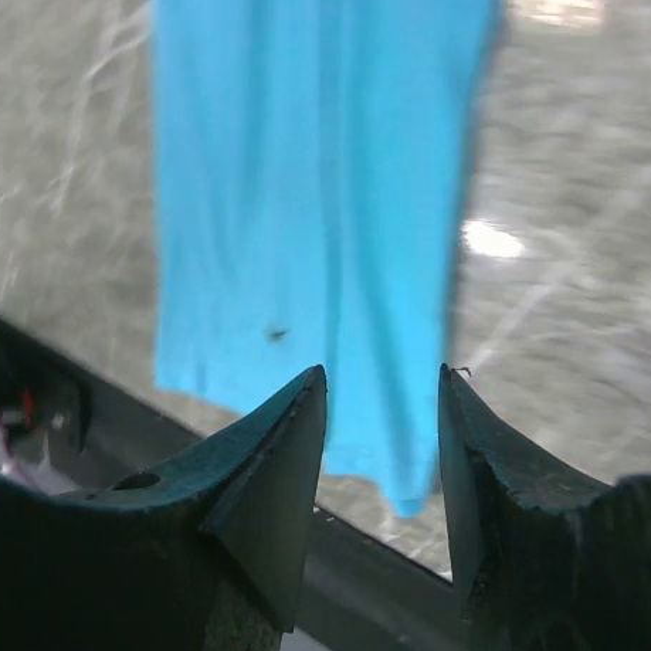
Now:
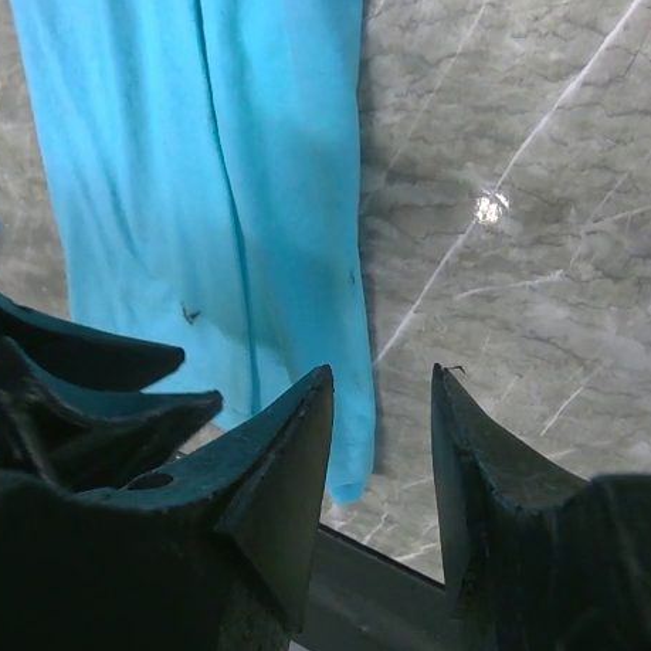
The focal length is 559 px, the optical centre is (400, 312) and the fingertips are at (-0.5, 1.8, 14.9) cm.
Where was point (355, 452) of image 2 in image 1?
[418, 470]
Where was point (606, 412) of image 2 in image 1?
out of view
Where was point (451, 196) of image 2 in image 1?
[538, 252]
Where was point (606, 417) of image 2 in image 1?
out of view
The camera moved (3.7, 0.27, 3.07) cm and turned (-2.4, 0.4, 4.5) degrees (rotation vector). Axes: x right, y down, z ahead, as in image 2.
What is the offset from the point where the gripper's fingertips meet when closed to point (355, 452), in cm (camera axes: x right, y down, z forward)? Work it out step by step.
In image 1: (418, 470)
Lens distortion: small
Without the rotation = (418, 470) rotated by (2.4, -0.4, -4.5) degrees = (425, 443)
Disparity in x = 425 - 355 = 70 px
Pixels from centre = 425 - 400 = 25 px
Depth = (focal length · move right - pixels from centre · move ahead) / disparity = (559 · 3.7 - 25 · 3.07) / 70 = (2068.3 - 76.75) / 70 = 1991.55 / 70 = 28.5 cm
Right of the camera = (x - centre x) · depth / focal length = (355 - 400) · 28.5 / 559 = -2.3 cm
Down from the camera = (y - centre y) · depth / focal length = (452 - 312) · 28.5 / 559 = 7.1 cm
From the fingertips = (right, down, depth) - fingertips = (-2.3, 7.1, 28.5) - (-0.5, 1.8, 14.9) = (-1.8, 5.3, 13.6) cm
Would closing now pinch that exact spot? no
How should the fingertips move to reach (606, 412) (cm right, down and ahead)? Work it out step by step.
In image 1: out of view, so can't triangulate
Estimated depth ≈ 22.6 cm
Right of the camera = (x - centre x) · depth / focal length = (606 - 400) · 22.6 / 559 = 8.3 cm
Down from the camera = (y - centre y) · depth / focal length = (412 - 312) · 22.6 / 559 = 4.0 cm
From the fingertips = (right, down, depth) - fingertips = (8.3, 4.0, 22.6) - (-0.5, 1.8, 14.9) = (8.8, 2.2, 7.7) cm
Would closing now pinch that exact spot? no
